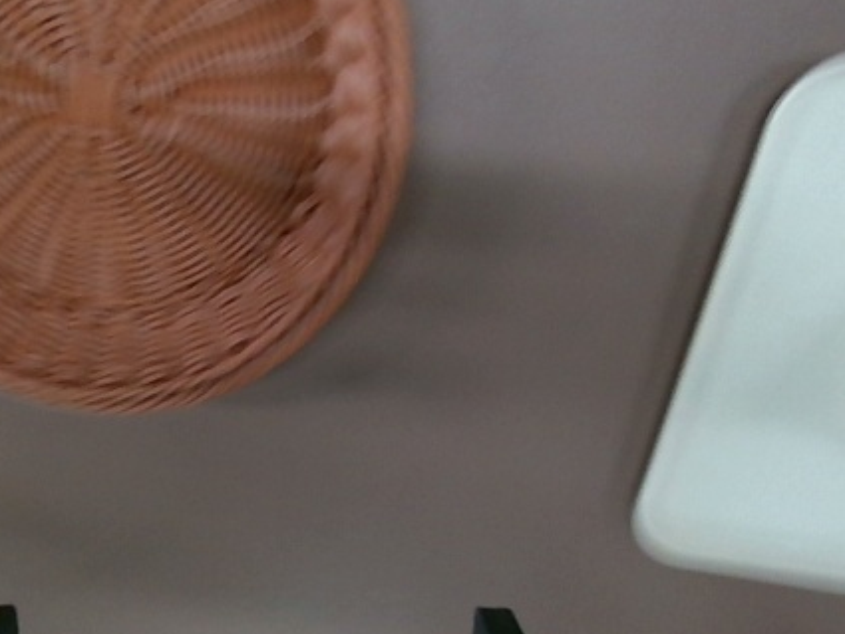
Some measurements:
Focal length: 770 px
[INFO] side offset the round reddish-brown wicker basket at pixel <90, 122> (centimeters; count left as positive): 9.5
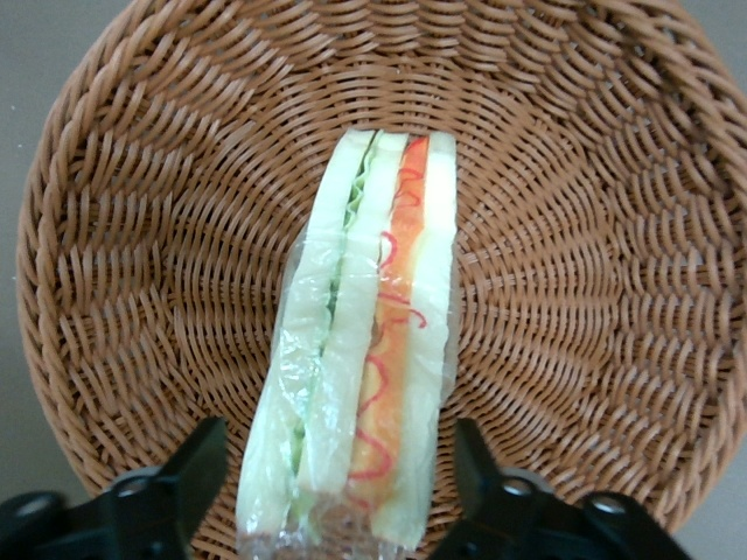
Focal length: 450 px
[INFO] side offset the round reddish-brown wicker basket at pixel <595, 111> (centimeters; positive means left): -10.8
